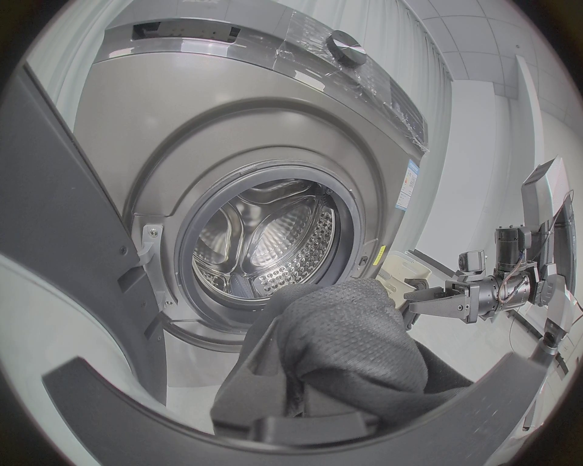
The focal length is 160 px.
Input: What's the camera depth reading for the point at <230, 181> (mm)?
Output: Roughly 161 mm
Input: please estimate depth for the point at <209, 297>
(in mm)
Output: Roughly 263 mm
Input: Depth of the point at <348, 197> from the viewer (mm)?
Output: Roughly 240 mm
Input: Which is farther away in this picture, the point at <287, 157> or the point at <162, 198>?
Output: The point at <287, 157>
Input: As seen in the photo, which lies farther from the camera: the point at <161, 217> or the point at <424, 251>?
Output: The point at <424, 251>
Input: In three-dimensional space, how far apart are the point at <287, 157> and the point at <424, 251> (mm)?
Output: Roughly 2640 mm
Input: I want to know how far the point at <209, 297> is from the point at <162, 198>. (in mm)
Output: Roughly 202 mm
